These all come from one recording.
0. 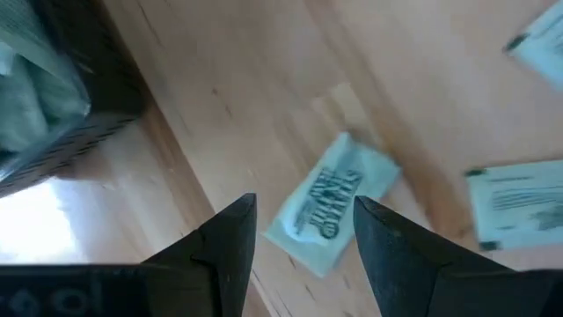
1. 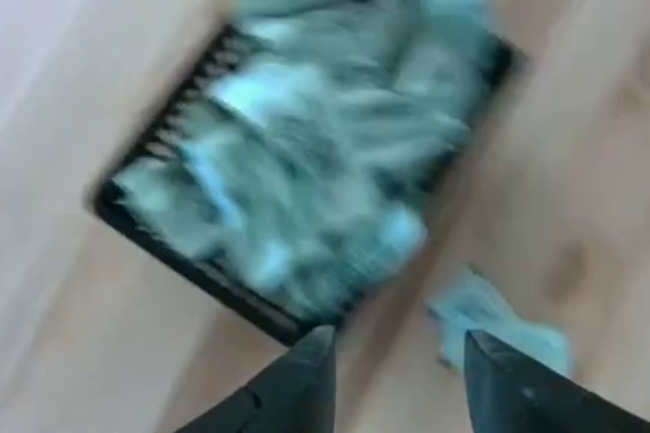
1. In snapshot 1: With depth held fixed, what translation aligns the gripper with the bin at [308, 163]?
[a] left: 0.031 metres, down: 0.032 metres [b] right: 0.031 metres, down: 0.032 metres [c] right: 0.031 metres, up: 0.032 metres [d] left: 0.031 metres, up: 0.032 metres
d
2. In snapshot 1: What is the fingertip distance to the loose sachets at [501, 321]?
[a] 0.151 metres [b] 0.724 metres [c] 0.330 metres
a
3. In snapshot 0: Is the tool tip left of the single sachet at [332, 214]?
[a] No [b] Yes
b
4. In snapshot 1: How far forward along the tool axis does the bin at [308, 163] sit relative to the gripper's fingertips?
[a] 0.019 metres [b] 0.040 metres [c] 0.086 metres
c
